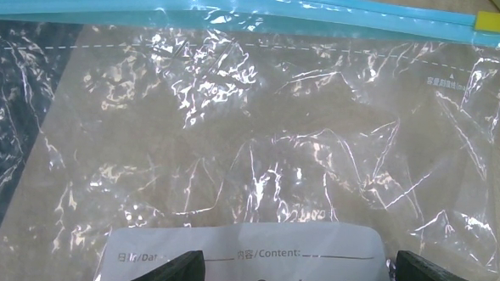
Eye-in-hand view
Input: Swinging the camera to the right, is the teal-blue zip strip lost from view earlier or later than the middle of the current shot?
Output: Earlier.
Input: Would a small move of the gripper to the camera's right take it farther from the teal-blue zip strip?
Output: Yes.
